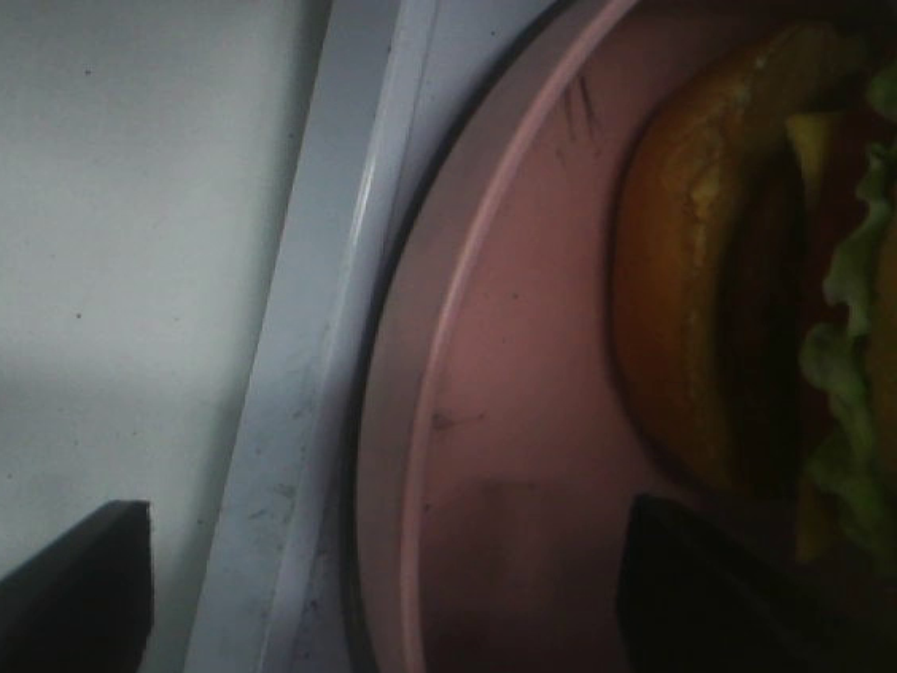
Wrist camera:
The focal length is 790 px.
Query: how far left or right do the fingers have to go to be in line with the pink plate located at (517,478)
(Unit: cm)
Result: Right by 3.1 cm
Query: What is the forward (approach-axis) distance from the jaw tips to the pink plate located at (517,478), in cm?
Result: 5.9 cm
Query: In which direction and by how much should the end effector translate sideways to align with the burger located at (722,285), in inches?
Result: Right by 2.9 in
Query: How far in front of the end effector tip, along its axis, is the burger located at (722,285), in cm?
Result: 6.3 cm
